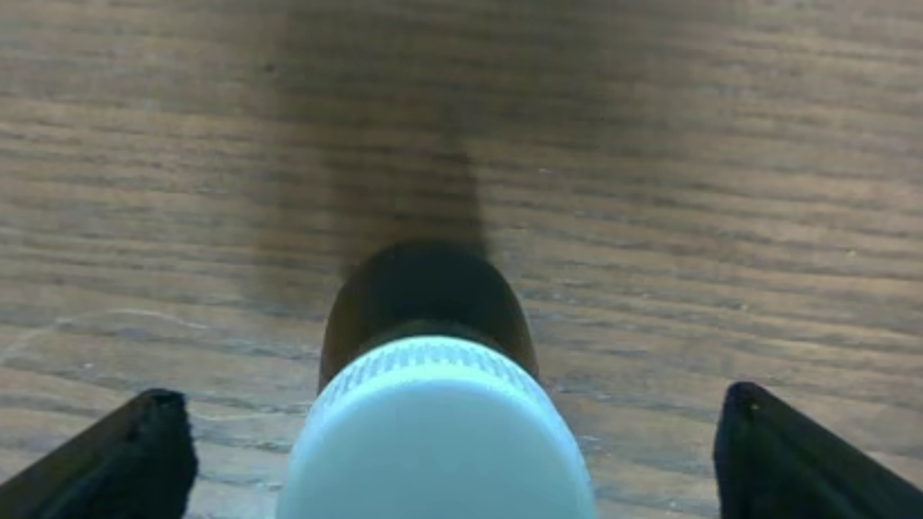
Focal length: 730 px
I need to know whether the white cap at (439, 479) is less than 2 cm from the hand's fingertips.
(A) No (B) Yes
(A)
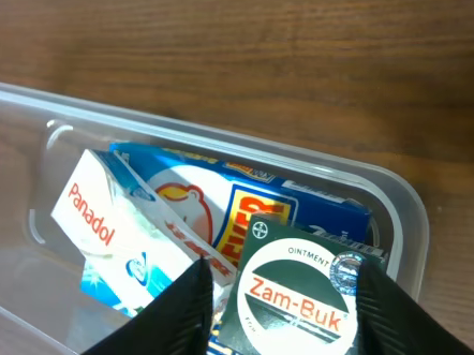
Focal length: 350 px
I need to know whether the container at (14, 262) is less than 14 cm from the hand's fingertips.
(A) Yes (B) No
(B)
